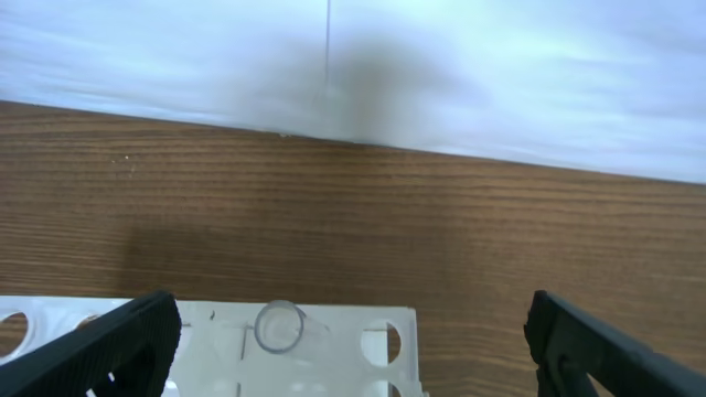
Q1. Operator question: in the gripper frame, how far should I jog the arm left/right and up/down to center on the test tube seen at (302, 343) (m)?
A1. It's 0.021 metres to the left and 0.050 metres down in the gripper's frame.

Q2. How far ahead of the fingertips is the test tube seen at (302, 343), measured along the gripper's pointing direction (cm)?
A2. Around 3.2 centimetres forward.

